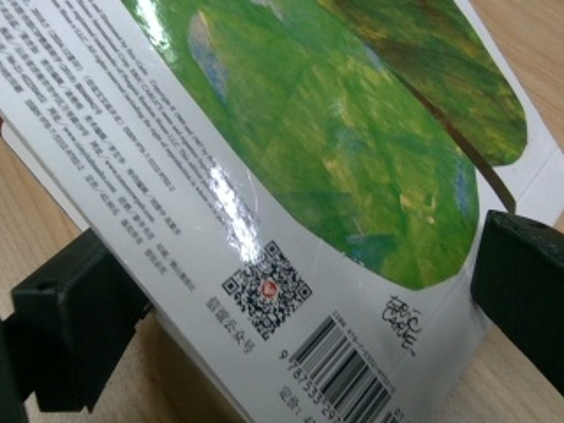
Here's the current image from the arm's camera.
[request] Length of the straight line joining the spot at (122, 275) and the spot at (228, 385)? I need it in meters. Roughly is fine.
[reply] Best guess: 0.03 meters.
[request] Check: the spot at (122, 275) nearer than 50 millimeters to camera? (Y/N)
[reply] N
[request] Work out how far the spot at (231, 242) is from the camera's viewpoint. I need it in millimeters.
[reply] The depth is 79 millimeters.
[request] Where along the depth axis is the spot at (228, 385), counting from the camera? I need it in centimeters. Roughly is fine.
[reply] I'd say 7 centimeters.
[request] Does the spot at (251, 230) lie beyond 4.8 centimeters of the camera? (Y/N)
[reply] Y
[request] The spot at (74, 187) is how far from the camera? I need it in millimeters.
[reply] Somewhere near 68 millimeters.
